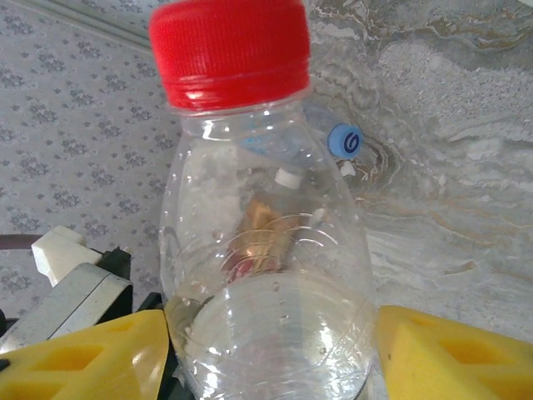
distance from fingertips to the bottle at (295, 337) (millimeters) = 14
